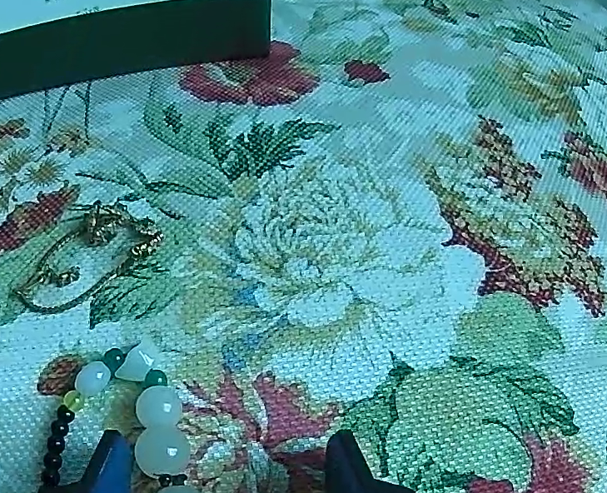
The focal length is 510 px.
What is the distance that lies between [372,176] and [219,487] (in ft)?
0.399

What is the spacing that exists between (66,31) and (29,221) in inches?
3.65

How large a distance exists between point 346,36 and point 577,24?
0.197 meters

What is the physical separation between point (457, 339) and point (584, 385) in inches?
1.84

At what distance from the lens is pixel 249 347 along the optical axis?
0.143 m

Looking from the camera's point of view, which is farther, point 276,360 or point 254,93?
point 254,93

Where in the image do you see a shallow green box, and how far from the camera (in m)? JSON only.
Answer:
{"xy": [12, 55], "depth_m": 0.199}

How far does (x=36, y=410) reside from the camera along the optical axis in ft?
0.409

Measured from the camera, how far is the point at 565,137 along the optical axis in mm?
223

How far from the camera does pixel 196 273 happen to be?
0.157 meters

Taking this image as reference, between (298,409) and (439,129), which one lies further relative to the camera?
(439,129)

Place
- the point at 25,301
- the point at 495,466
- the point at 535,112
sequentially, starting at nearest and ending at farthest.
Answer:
the point at 495,466, the point at 25,301, the point at 535,112

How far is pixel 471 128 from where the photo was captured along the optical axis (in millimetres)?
215

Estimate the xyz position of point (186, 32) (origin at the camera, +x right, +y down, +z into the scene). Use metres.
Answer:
(-0.049, -0.098, 0.215)

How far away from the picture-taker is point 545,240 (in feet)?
0.587

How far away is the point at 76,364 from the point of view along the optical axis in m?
0.135

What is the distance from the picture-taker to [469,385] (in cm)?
14.1

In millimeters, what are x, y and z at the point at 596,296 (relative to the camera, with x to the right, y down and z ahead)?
(108, 14, 166)

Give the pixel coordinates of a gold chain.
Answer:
[96,254]
